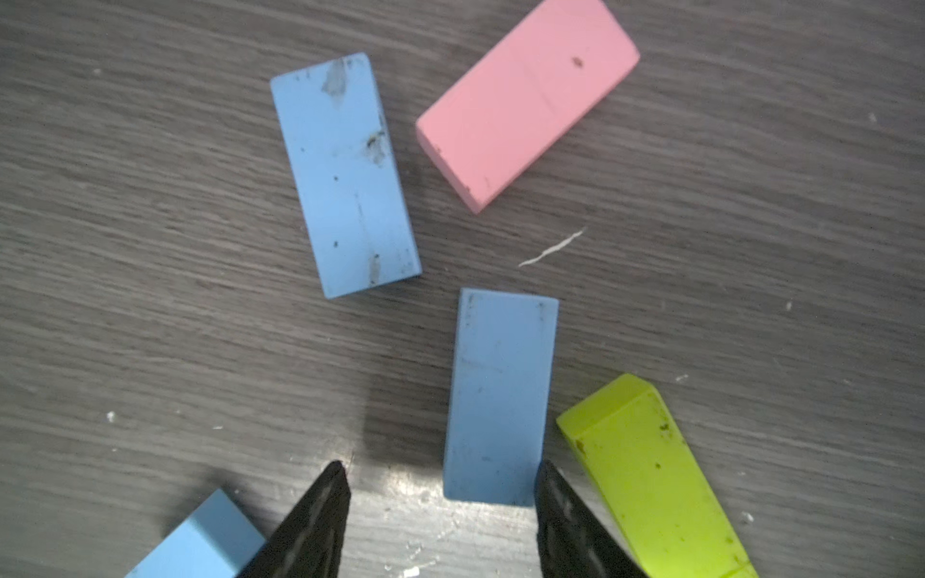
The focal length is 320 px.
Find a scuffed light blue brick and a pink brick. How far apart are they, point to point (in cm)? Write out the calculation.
Scuffed light blue brick: at (344, 176), depth ~ 9.1 cm
Pink brick: at (526, 100), depth ~ 8.7 cm
Gap across the image ~ 5.3 cm
Depth gap = 9.1 - 8.7 = 0.4 cm
Distance = sqrt(gap across the image**2 + depth gap**2) = sqrt(5.3**2 + 0.4**2) = 5.3 cm
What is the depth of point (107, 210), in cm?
10.9
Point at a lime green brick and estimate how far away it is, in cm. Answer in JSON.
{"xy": [651, 476], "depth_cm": 9.5}
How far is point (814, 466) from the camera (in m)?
0.111
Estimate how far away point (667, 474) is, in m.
0.095
